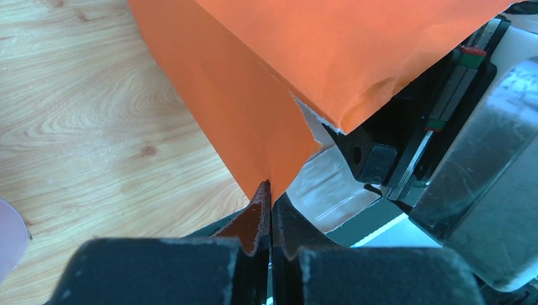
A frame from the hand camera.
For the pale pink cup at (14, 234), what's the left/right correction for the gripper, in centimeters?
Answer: left by 24.9 centimeters
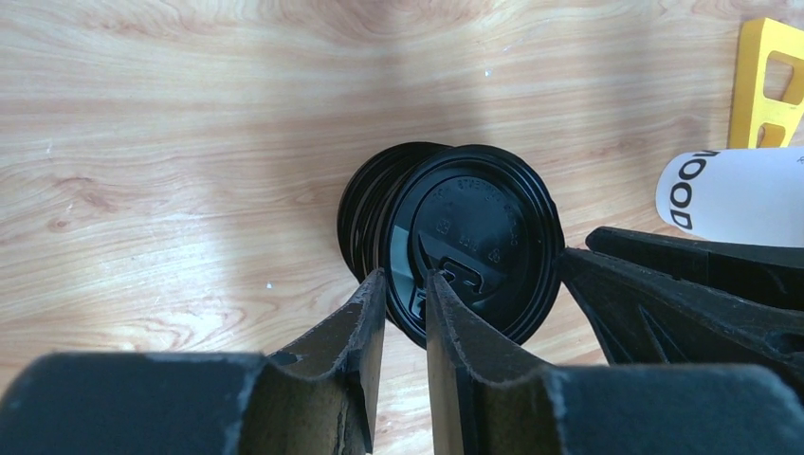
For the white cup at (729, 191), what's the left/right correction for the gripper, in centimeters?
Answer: right by 21.6 centimeters
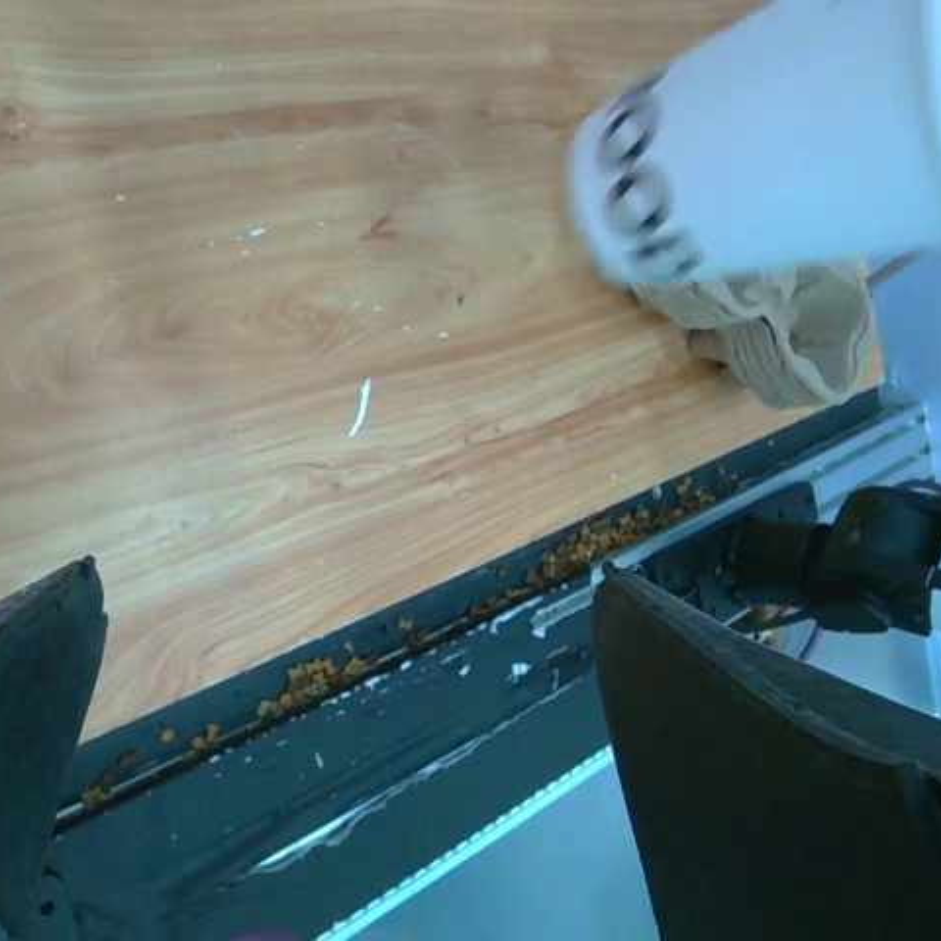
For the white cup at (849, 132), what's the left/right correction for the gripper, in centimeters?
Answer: right by 11.9 centimeters
